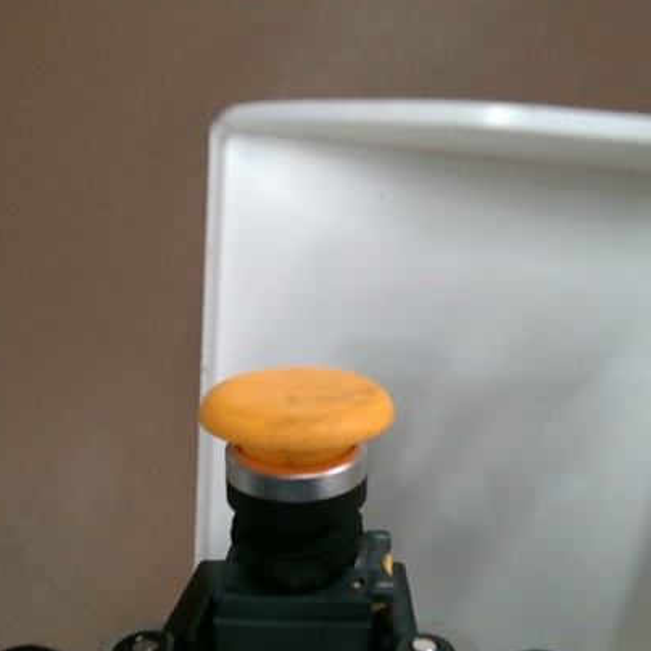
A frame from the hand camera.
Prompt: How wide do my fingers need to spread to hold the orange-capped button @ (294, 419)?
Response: 1.6 inches.

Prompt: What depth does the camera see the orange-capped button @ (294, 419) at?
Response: 4.9 inches.

